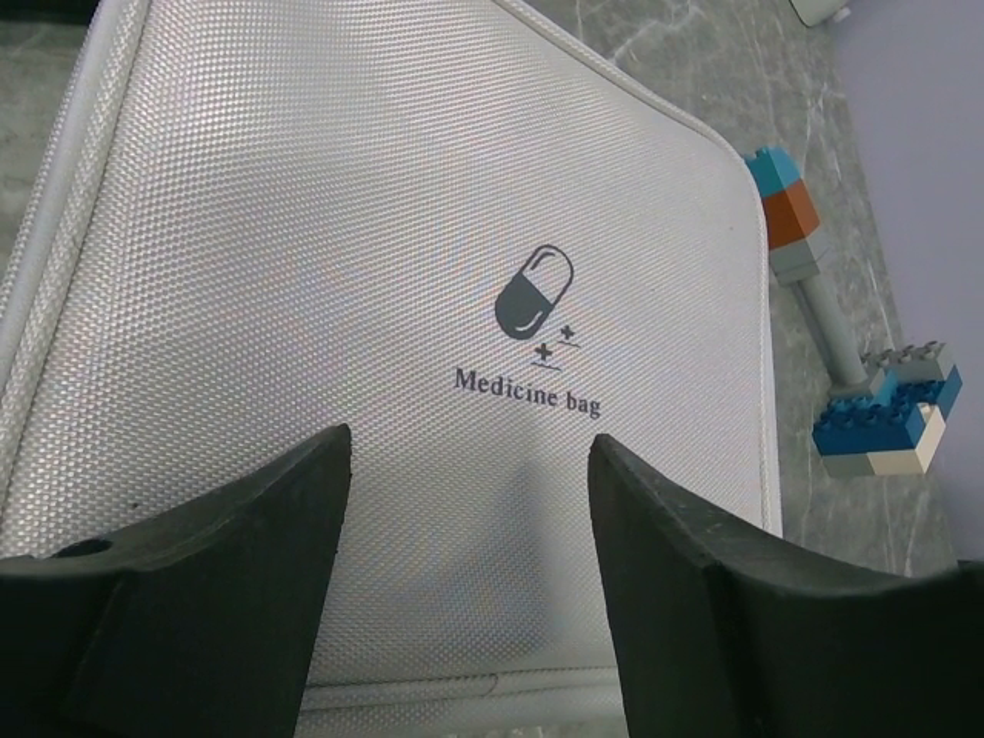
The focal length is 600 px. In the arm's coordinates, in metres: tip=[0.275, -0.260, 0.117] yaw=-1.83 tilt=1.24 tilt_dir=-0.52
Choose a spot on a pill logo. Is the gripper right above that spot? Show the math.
Pill logo: at (534, 291)
Going straight down, the gripper lands at: (441, 449)
Error right in the picture: about 0.030 m
Error up in the picture: about 0.051 m
Picture right, in the arm's axes = (cos(yaw), sin(yaw)) = (cos(-1.83), sin(-1.83)) = (-0.256, -0.967)
Picture up, in the arm's axes = (-sin(yaw), cos(yaw)) = (0.967, -0.256)
Move = error right * picture right + error up * picture up = 0.030 * (-0.256, -0.967) + 0.051 * (0.967, -0.256) = (0.042, -0.042) m
Target = tip + move = (0.275, -0.260) + (0.042, -0.042) = (0.317, -0.302) m
Distance to move = sqrt(0.042^2 + (-0.042)^2) = 0.059 m
Lined up (within 0.02 m)? 0.059 >= 0.02, so no
